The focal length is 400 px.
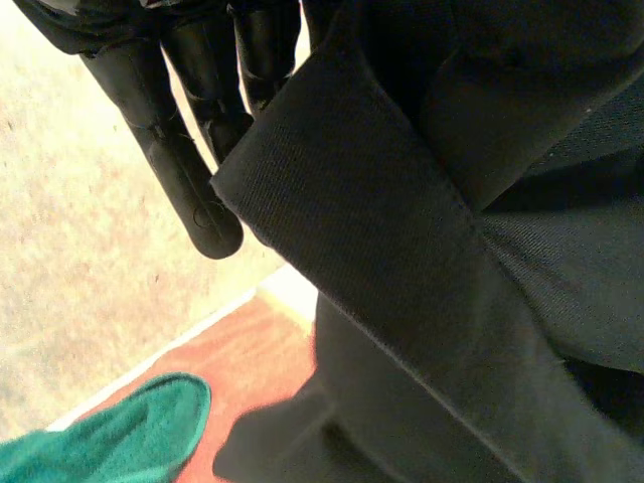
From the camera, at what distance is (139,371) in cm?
59.5

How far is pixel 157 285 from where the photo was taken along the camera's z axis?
613 mm

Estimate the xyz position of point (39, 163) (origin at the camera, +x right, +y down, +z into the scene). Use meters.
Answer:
(-0.387, -0.111, 0.535)

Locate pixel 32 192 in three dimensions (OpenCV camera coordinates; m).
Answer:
(-0.397, -0.071, 0.535)

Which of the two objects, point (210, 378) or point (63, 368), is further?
point (63, 368)

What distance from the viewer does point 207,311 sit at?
648mm

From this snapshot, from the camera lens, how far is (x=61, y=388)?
22.62 inches

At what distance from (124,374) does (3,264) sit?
0.228 metres

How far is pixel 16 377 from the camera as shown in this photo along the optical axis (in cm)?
55.1

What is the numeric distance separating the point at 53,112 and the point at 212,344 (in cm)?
38.5

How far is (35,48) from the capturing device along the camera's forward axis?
1.706 ft

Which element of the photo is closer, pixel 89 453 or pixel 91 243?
pixel 89 453

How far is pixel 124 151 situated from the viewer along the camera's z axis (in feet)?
1.887

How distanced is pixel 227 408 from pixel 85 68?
19.66 inches

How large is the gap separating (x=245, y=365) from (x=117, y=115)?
0.411m

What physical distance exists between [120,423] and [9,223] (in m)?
0.341

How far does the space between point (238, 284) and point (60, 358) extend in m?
0.277

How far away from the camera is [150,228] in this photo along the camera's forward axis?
600 mm

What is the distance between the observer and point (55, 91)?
53.3 cm

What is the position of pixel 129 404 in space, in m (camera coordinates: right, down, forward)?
(-0.191, 0.157, 0.386)

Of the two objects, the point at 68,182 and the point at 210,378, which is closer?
the point at 210,378
